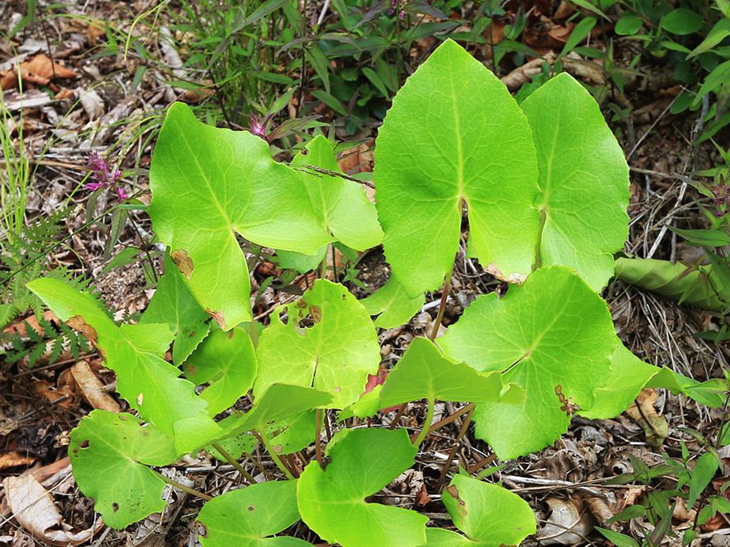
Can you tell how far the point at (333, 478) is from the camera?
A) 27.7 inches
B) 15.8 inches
A)
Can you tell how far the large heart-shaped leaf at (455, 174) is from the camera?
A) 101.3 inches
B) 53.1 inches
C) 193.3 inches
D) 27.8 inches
D)
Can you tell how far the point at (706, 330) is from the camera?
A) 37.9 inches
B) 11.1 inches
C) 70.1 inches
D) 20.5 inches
A)
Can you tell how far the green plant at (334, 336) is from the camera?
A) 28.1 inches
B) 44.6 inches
A)
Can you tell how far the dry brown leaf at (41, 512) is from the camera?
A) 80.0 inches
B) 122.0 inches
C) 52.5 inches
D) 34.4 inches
D)
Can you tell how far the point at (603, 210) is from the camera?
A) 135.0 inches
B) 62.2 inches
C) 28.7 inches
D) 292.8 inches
C)
